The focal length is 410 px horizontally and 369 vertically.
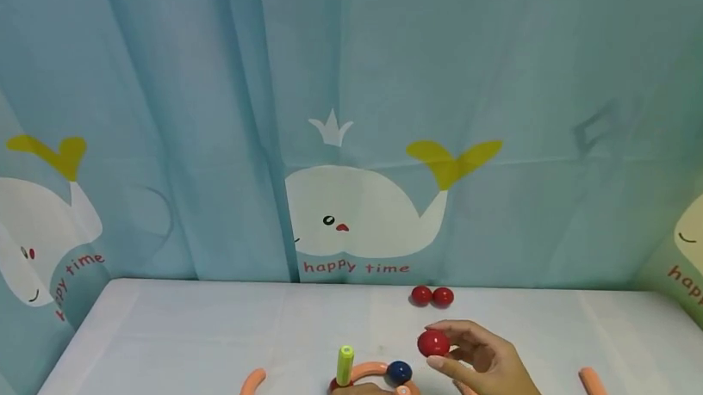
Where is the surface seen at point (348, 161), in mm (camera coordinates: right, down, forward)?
(-5, -50, 535)

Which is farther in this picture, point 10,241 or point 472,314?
point 472,314

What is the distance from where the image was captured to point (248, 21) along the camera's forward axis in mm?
473

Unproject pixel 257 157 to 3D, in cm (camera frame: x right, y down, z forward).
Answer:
(-13.1, -6.3, 57.2)

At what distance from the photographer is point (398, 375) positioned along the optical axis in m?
0.562

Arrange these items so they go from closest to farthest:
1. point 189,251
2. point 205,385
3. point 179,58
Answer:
point 179,58 < point 205,385 < point 189,251

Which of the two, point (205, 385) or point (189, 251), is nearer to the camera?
point (205, 385)

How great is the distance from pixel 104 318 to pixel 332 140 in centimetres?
50.8

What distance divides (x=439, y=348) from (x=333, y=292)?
308mm

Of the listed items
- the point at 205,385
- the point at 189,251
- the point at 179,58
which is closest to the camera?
the point at 179,58

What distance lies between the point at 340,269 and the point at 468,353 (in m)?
0.282

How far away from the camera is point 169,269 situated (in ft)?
2.355

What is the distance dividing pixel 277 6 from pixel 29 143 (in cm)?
41.1

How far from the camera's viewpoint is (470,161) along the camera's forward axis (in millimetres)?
564

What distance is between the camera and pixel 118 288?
69.3 centimetres

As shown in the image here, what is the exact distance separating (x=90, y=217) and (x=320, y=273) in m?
0.402

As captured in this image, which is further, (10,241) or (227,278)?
(227,278)

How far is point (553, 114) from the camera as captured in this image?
531 mm

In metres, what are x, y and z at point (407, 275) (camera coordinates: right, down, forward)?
(0.098, 0.153, 0.724)

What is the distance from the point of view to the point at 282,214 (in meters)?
0.631

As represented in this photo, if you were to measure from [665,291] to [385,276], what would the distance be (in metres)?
0.479

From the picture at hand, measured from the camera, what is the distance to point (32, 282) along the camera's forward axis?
52.2 centimetres

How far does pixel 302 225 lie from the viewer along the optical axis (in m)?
0.624
